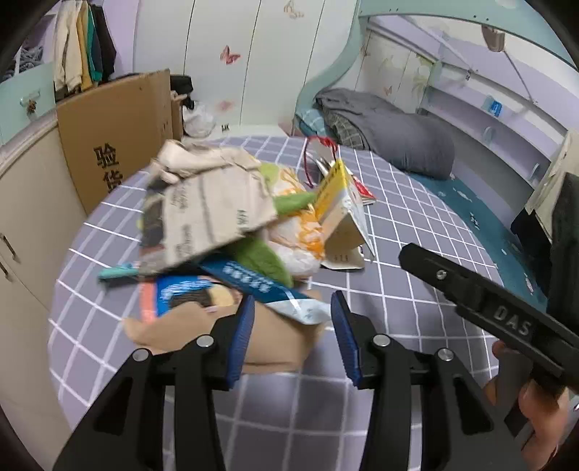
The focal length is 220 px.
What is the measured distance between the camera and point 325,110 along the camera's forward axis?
3.867ft

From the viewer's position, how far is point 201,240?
13.2cm

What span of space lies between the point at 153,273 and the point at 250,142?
306 mm

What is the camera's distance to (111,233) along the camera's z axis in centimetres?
17.8

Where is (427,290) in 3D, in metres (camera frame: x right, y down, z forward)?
(0.137, 0.048, 0.191)

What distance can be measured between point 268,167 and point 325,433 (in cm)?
21.5

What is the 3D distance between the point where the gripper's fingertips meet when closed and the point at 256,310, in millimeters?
23

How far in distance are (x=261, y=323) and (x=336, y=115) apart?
4.003 ft

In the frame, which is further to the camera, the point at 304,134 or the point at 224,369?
the point at 304,134

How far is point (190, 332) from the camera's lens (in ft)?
0.387

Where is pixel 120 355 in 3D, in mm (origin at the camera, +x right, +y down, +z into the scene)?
(-120, 79, 108)

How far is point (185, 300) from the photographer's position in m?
0.129

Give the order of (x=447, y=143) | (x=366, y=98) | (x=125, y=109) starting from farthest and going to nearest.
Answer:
(x=366, y=98) > (x=447, y=143) > (x=125, y=109)

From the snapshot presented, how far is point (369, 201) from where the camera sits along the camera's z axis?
27.7 cm

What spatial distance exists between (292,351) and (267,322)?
0.084ft

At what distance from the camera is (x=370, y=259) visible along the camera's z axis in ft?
0.687

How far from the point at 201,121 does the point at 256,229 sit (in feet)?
4.042

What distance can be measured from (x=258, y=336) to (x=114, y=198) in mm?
247

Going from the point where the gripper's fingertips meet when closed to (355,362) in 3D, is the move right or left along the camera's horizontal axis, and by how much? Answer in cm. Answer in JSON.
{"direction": "right", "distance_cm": 2.3}

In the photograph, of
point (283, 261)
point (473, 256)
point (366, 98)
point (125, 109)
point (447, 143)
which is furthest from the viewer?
point (366, 98)

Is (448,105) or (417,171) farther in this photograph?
(448,105)

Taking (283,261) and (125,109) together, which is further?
(125,109)

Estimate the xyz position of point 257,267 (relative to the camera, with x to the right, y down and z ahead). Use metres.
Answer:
(-0.022, 0.016, 0.143)

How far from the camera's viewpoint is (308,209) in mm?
161

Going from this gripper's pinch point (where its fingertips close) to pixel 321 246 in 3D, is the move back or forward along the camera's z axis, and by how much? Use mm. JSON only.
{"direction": "forward", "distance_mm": 24}

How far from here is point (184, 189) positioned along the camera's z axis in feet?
0.526

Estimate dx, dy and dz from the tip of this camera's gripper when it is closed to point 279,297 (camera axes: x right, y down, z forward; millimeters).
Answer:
(-7, -1, 6)
